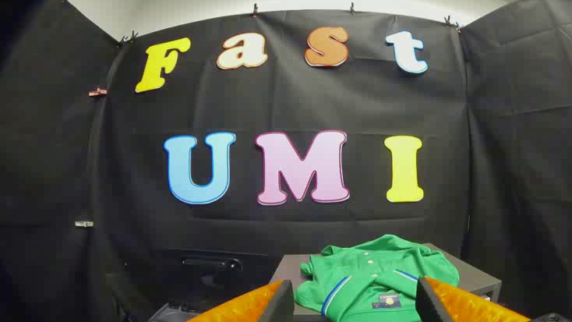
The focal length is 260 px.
<question>What is the depth value of the folded green polo shirt near (374, 278)?</question>
<answer>It's roughly 32.9 cm from the lens.</answer>
<question>What depth does the camera see the spot at (289, 111) at?</question>
<answer>Around 100.5 cm.</answer>
<question>Please determine whether the spot at (333, 185) is closer to the camera than the spot at (210, 55). Return a boolean.</question>
<answer>True</answer>
<question>Is the spot at (525, 285) nearer to the point the photo was taken from than the spot at (549, 267)? Return a boolean.</question>
<answer>False</answer>
<question>Depth reading at the spot at (469, 54)?</question>
<answer>About 86.4 cm from the camera.</answer>
